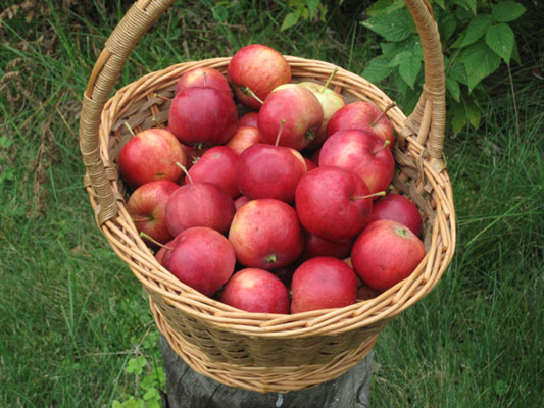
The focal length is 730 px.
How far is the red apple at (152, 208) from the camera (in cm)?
73.1
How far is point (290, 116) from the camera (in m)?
0.74
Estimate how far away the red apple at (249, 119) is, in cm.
83.3
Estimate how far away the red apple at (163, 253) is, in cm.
69.1
